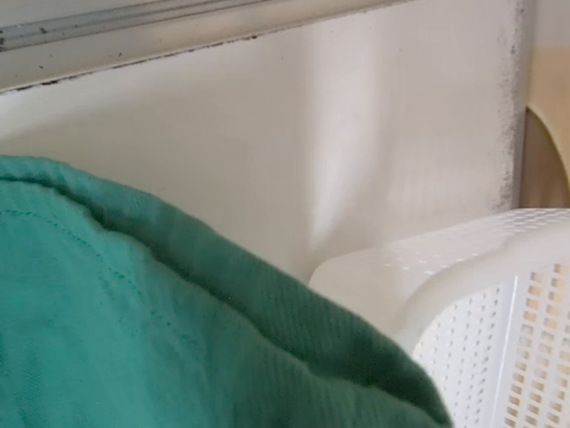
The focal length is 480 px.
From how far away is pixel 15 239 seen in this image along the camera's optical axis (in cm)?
17.4

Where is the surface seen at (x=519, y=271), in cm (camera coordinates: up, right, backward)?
(-2.2, 9.3, -20.1)

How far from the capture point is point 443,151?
0.315m

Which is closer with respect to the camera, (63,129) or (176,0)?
(63,129)

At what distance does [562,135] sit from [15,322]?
0.365 meters

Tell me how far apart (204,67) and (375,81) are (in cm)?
10.3

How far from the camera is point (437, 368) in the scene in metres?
0.376

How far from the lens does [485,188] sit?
0.349 m

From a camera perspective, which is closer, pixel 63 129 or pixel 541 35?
pixel 63 129

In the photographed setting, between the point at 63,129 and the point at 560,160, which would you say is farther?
the point at 560,160

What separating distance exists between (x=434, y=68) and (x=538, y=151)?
0.134 meters

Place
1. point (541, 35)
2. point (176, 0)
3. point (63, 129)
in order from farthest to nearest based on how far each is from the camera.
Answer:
1. point (541, 35)
2. point (176, 0)
3. point (63, 129)

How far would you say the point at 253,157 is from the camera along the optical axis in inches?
9.56

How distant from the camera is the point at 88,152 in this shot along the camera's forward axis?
197mm

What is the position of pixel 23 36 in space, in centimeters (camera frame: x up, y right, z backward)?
(7.1, -11.2, -19.4)

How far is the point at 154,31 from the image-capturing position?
218 mm

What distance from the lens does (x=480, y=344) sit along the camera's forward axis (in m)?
0.397

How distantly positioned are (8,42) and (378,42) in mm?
183

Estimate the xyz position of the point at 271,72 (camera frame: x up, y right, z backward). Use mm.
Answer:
(65, -8, -236)

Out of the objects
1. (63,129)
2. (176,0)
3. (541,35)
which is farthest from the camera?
(541,35)

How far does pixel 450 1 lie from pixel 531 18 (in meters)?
0.094

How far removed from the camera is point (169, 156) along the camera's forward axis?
0.218m

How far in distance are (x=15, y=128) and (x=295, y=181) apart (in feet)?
0.455
